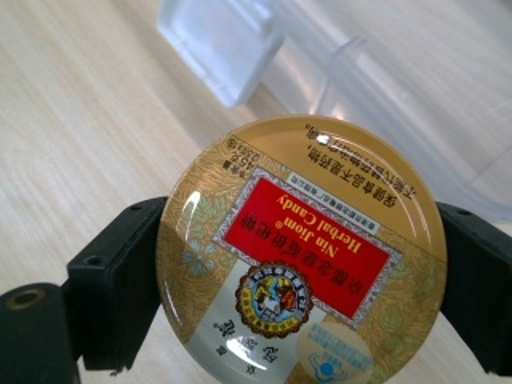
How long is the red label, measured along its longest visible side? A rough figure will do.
about 3 cm
